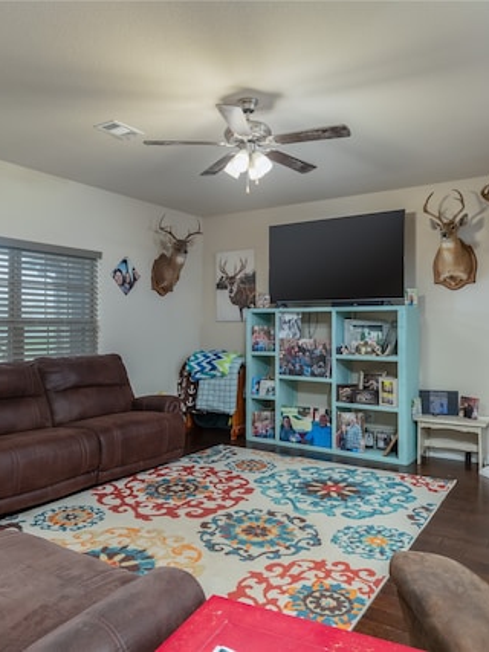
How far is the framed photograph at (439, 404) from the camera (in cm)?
460.5
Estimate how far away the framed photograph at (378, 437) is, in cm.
478.9
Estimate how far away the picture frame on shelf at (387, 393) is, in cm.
456.6
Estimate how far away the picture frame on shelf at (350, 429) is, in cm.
478.5
